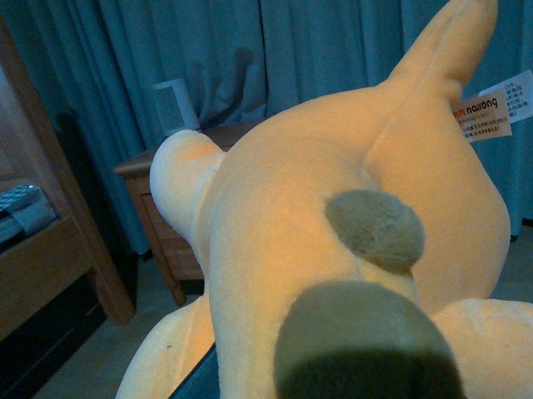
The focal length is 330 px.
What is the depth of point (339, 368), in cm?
4.9
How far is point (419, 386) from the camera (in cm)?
4.9
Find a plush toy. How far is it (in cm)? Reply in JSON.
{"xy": [346, 230], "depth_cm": 6.6}
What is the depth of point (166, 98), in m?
0.991
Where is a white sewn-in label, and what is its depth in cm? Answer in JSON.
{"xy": [481, 115], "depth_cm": 15.8}
